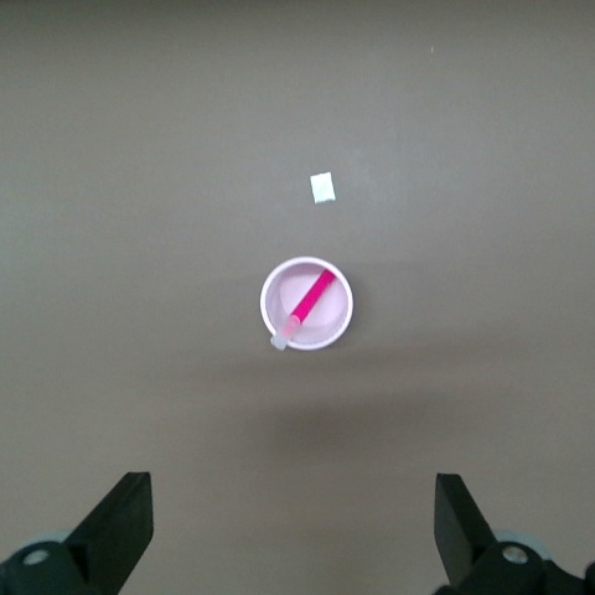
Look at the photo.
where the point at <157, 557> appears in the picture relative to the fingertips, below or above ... Below.
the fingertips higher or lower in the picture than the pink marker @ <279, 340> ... Lower.
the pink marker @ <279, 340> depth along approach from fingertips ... 337 mm.
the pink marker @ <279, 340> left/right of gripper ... Left.
